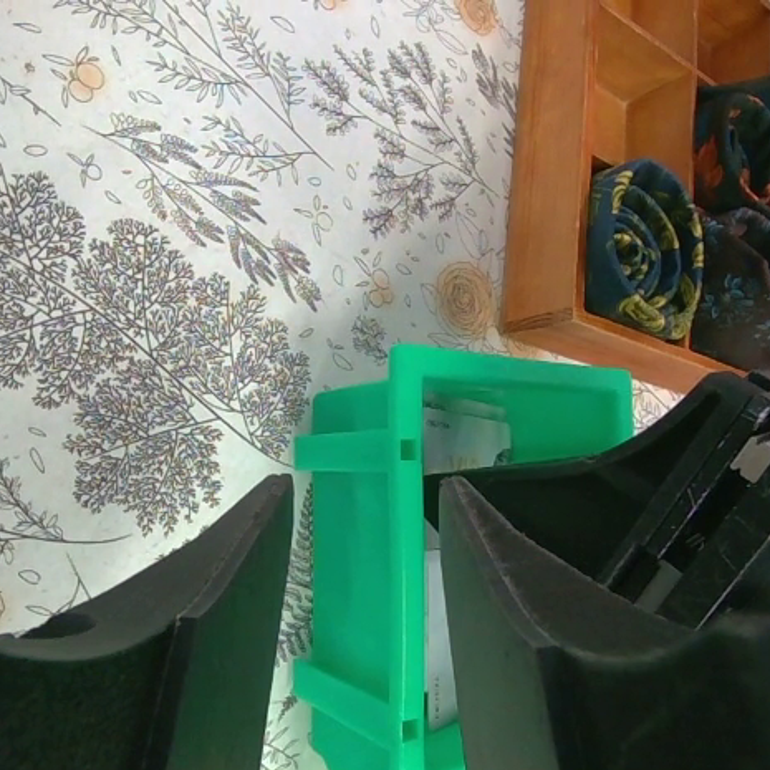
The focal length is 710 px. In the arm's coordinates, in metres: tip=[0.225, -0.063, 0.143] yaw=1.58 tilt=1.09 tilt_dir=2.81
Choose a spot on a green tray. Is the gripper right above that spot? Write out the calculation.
Green tray: at (567, 401)
Where the gripper would land: (168, 492)
Error right in the picture: about 0.145 m
Error up in the picture: about 0.038 m
Picture right, in the arm's axes = (cos(yaw), sin(yaw)) = (cos(1.58), sin(1.58)) = (-0.009, 1.000)
Picture up, in the arm's axes = (-sin(yaw), cos(yaw)) = (-1.000, -0.009)
Move = error right * picture right + error up * picture up = 0.145 * (-0.009, 1.000) + 0.038 * (-1.000, -0.009) = (-0.039, 0.145) m
New position = tip + move = (0.225, -0.063) + (-0.039, 0.145) = (0.186, 0.082) m
Length of the move = sqrt((-0.039)^2 + 0.145^2) = 0.150 m
Lined up (within 0.02 m)? 0.150 >= 0.02, so no
